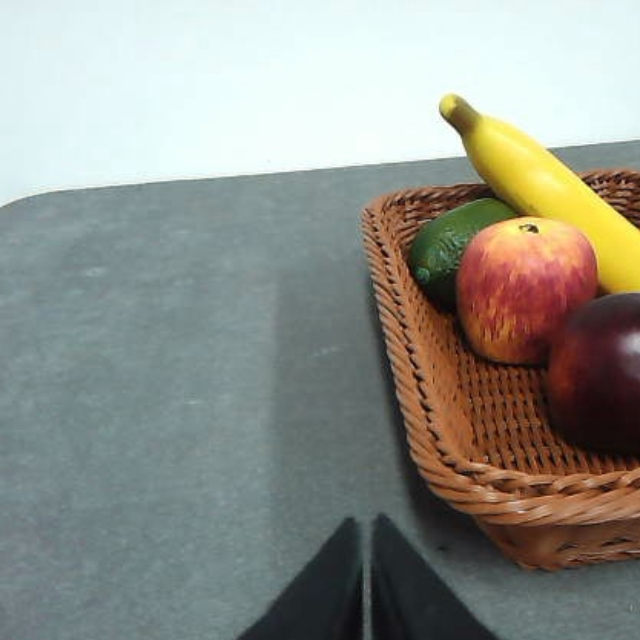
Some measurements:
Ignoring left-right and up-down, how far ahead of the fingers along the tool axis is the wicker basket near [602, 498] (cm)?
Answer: Roughly 7.6 cm.
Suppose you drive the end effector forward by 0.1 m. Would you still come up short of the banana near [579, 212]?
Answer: Yes.
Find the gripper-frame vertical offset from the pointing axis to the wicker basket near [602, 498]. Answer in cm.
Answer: It's 3.8 cm down.
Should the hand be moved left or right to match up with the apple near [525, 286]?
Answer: Easy: right.
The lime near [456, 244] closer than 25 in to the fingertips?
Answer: Yes.
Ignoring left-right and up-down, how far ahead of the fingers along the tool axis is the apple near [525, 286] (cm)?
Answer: Close to 21.1 cm.
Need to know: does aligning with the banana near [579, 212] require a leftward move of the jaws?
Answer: No.
